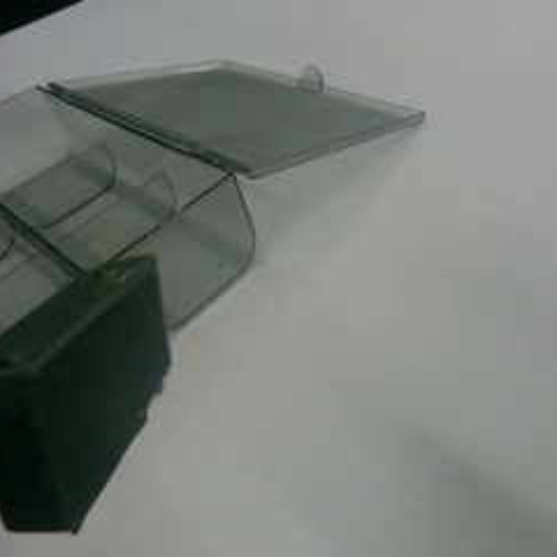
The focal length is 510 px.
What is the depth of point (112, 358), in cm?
7.2
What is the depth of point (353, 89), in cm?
32.0
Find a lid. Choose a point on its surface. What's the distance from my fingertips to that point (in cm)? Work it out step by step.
Where the fingertips would meet: at (396, 307), depth ≈ 11.2 cm
Lid: at (256, 121), depth ≈ 30.7 cm
Ahead = object depth − fingertip depth = 30.7 − 11.2 = 19.5 cm
Right of the fingertips ≈ -7.0 cm
Down from the fingertips ≈ -10.2 cm
Distance = √(ahead² + right² + down²) = √(19.5² + (-7.0)² + (-10.2)²) = 23.1 cm
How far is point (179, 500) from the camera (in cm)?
15.4
